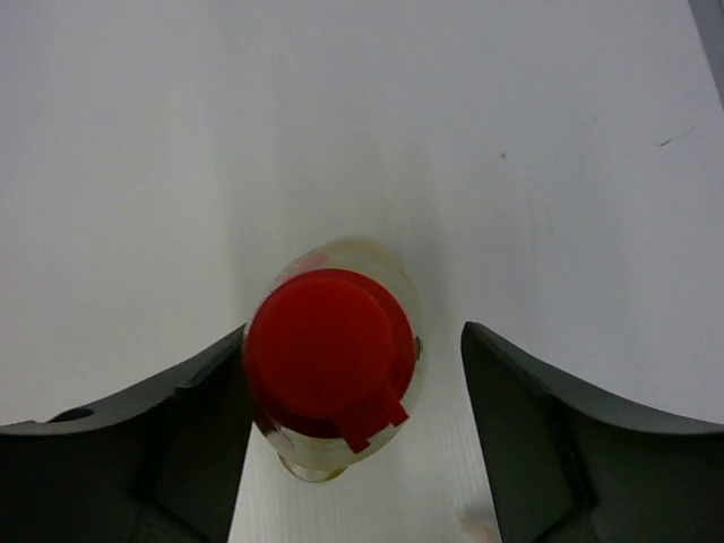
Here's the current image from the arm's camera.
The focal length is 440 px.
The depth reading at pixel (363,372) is 76 mm.
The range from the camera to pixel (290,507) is 249 mm.
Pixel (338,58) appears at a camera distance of 306 mm.
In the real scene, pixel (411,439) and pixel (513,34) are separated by 284 mm, point to point.
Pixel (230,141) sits 292 mm from the camera.
